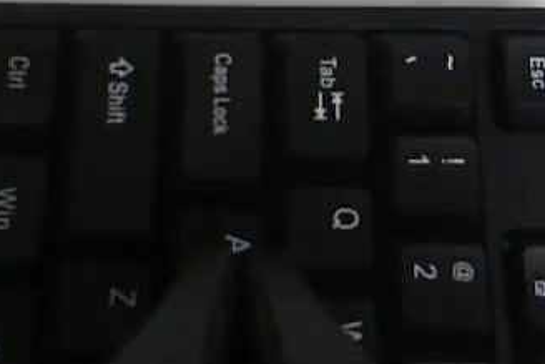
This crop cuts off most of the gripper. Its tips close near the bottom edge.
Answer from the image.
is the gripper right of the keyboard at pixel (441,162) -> no
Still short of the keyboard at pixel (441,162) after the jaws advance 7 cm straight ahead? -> no
